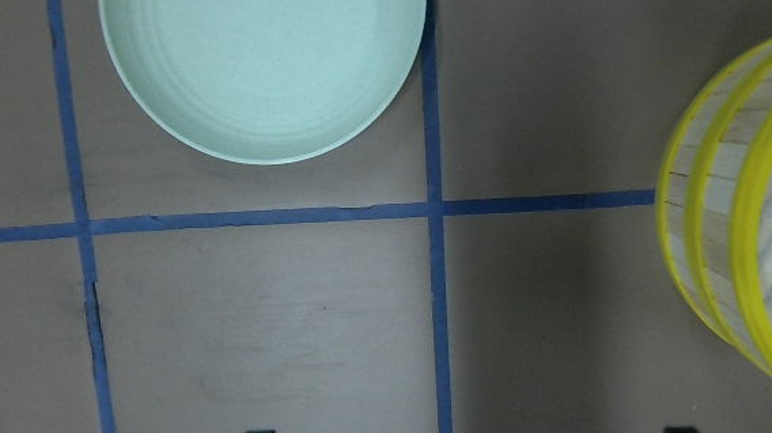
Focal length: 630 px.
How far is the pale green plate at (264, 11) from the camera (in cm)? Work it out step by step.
Real size: about 19.8 cm
Edges: (102, 27), (422, 27)
Size in the image = 422 - 102 = 320 px
Depth = focal length * real size / size in the image = 630 * 19.8 / 320 = 39.0 cm
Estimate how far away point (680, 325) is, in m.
0.423
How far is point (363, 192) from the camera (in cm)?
42.0
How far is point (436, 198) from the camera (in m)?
0.418
